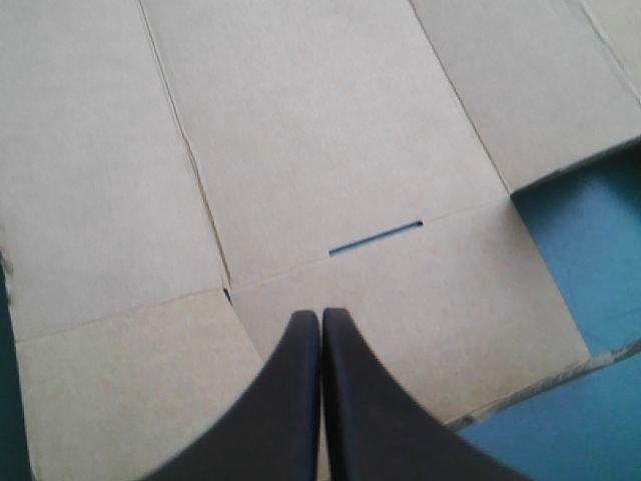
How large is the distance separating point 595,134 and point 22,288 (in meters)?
0.350

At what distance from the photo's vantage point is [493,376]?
27.0 centimetres

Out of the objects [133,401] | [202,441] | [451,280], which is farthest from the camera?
[451,280]

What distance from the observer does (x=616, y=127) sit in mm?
329

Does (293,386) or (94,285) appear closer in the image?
(293,386)

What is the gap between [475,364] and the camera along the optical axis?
271mm

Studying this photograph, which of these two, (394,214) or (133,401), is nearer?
(133,401)

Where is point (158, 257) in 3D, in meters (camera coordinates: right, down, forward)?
(-0.085, 0.022, 0.268)

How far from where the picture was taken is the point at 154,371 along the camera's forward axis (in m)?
0.230

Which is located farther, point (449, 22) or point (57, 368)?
point (449, 22)

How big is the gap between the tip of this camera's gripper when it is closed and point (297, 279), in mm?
155

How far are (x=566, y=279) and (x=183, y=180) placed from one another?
23.0cm

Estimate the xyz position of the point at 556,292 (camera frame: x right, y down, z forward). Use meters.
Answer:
(0.139, 0.044, 0.290)

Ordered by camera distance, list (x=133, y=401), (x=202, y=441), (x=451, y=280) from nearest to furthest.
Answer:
1. (x=202, y=441)
2. (x=133, y=401)
3. (x=451, y=280)

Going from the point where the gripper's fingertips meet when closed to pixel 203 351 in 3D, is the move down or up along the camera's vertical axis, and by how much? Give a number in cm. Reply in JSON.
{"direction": "down", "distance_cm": 3.5}

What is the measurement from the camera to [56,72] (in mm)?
295

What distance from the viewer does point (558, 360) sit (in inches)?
10.90

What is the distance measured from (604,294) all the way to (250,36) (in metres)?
0.268

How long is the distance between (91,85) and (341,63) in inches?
6.02

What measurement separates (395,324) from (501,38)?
21.2cm

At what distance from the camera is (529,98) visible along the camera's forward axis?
0.330 meters

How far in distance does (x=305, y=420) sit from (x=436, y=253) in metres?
0.229

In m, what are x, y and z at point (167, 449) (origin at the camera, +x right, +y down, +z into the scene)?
(-0.063, 0.099, 0.211)

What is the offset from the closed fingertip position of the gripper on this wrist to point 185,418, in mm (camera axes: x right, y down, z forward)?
(-59, 58, 99)

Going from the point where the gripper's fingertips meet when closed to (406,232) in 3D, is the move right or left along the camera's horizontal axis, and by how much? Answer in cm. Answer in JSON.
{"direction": "right", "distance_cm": 5.1}

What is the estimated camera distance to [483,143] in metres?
0.316

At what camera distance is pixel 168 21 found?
317 millimetres
